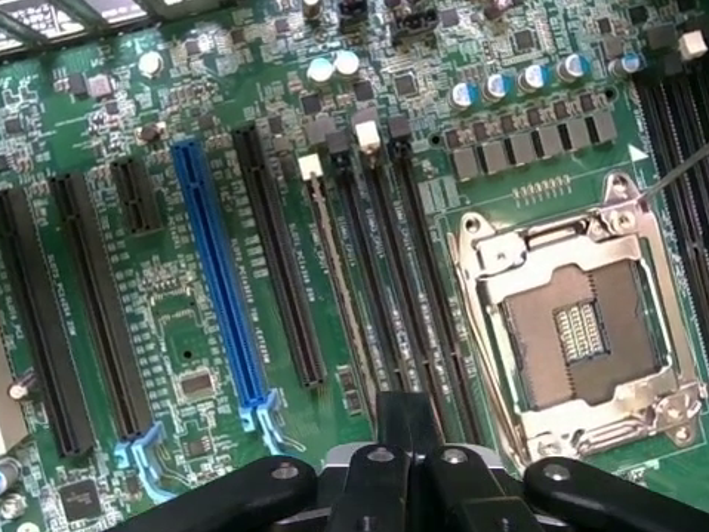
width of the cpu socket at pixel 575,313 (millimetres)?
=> roughly 78mm
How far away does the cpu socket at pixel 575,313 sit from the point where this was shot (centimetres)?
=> roughly 21.0cm
